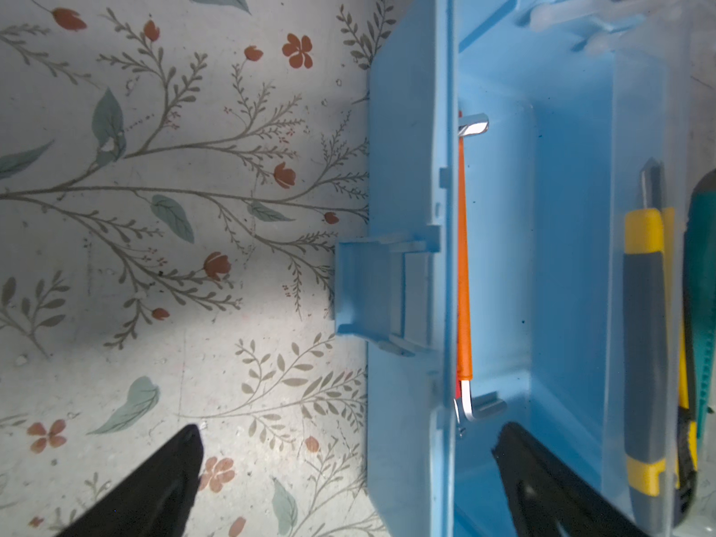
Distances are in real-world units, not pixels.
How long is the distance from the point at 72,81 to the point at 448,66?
0.147 metres

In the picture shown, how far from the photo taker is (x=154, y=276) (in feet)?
0.432

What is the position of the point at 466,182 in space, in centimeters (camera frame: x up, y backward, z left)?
(5.1, -19.5, -6.9)

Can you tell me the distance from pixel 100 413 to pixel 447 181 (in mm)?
166

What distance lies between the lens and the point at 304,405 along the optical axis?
16.2 cm

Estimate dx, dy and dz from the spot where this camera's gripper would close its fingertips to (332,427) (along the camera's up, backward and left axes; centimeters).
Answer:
(-3.2, -7.5, 1.1)

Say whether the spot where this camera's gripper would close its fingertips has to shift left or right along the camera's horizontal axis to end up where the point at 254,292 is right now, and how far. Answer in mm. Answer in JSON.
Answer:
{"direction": "left", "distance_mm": 49}

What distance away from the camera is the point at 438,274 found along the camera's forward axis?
0.107m

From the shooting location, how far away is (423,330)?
111 mm

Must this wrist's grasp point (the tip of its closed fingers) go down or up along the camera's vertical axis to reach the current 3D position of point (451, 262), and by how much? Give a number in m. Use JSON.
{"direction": "up", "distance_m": 0.053}

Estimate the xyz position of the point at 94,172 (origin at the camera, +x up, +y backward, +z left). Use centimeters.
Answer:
(3.7, -12.2, 10.9)

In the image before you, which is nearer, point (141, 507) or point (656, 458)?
point (141, 507)

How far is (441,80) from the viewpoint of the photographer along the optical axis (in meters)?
0.108

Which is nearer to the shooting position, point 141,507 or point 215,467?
point 141,507

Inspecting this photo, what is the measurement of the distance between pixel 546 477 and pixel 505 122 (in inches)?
7.71

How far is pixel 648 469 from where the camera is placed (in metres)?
0.139

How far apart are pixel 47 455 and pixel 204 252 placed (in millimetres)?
96

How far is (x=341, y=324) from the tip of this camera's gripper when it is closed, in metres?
0.077

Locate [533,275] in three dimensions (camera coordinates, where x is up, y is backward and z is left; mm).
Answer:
(-5, -218, -124)

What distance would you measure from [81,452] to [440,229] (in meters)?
0.167

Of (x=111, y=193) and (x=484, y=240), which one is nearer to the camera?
(x=111, y=193)

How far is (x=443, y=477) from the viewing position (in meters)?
0.113

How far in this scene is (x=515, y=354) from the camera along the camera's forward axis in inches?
8.48

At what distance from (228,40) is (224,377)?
150 millimetres

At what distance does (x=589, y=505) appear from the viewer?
6.5 cm

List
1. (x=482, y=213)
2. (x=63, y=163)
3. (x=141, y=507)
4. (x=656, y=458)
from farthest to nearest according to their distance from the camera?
(x=482, y=213), (x=656, y=458), (x=63, y=163), (x=141, y=507)

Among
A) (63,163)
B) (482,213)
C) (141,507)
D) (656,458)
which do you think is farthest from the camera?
(482,213)
